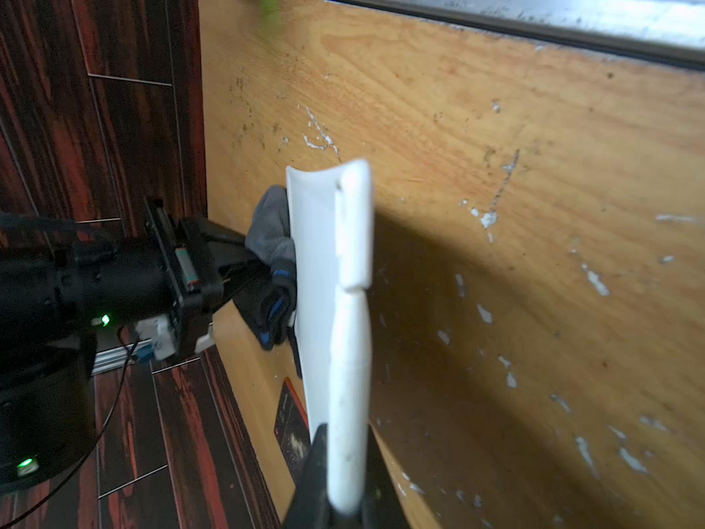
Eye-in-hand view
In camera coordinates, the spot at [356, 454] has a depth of 6 cm.
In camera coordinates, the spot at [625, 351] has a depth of 10 cm.
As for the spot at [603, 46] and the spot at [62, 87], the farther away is the spot at [62, 87].
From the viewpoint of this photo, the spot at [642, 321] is 10 cm away.
